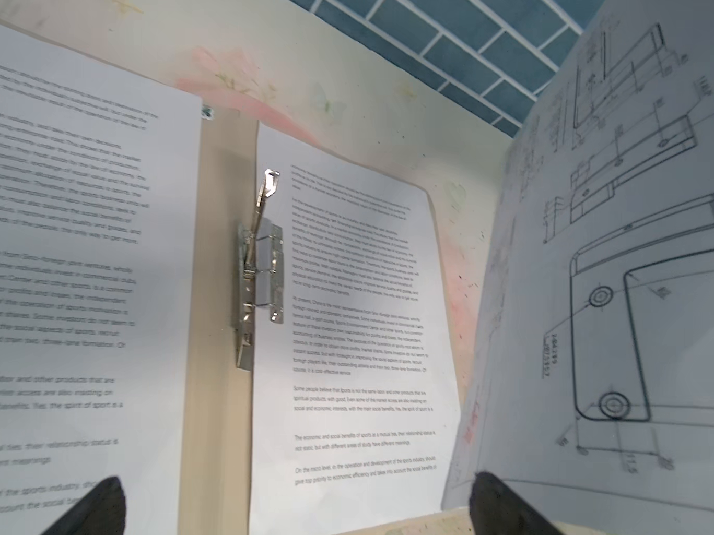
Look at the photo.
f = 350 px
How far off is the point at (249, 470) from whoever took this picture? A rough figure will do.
About 212 mm from the camera.
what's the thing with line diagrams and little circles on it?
a sheet with a technical drawing
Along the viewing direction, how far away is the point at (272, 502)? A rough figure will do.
That's 215 mm.
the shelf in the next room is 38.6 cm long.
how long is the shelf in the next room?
the shelf in the next room is 38.6 cm long.
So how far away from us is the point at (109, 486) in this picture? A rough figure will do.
About 76 mm from the camera.
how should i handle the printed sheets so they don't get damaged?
gently, without creasing or tearing them
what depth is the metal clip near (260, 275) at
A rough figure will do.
The depth is 249 mm.
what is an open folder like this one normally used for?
holding and organizing papers
